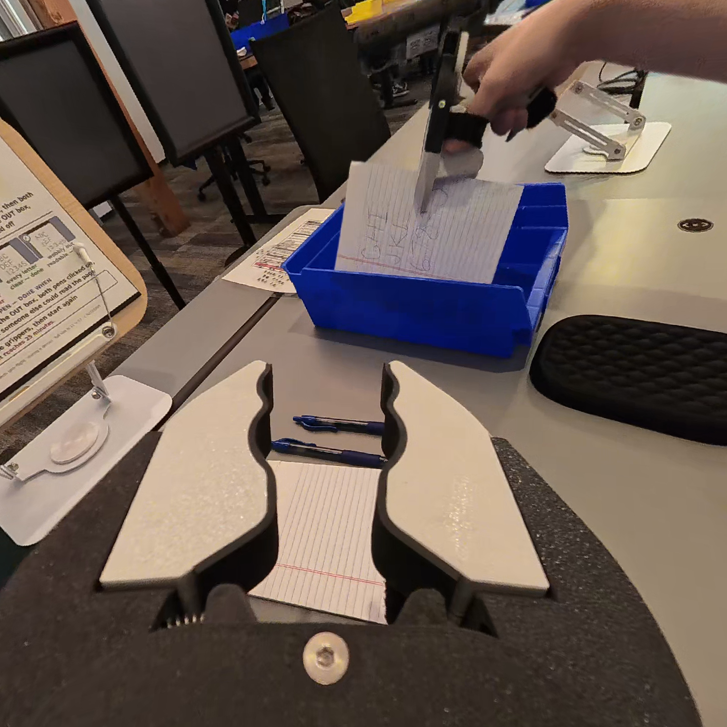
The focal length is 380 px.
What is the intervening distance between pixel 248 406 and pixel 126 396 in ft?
1.690

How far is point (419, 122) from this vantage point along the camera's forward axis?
124.5 centimetres

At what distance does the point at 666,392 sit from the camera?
13.91 inches

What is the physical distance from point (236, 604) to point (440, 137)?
41.8 cm

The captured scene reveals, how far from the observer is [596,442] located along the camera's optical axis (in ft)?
1.157

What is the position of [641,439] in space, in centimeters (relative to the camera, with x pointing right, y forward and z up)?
(23.3, 34.7, -6.8)

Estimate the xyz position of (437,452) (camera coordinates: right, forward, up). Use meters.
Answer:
(0.016, 0.090, -0.021)

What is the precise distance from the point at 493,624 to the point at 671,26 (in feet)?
1.249

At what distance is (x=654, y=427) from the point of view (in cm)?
34.9

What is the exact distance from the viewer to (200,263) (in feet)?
8.338

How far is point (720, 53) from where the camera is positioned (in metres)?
0.282

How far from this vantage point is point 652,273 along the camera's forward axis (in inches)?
19.64

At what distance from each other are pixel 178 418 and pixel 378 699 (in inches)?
2.92

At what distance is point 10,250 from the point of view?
33.5 centimetres

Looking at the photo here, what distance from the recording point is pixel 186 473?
3.02 inches

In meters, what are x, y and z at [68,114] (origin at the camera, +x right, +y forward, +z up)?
(-0.670, 0.844, 0.555)

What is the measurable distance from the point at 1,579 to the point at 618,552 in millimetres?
561

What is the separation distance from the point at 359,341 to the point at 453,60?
291 mm
